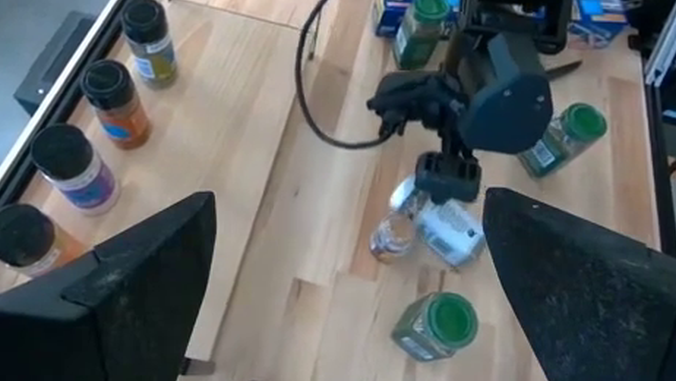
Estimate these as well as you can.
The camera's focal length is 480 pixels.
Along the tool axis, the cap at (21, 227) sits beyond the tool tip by twenty-one centimetres.
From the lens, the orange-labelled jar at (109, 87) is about forty-three centimetres away.
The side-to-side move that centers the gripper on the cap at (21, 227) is twenty-two centimetres left.
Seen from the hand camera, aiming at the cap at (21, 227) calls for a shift down.
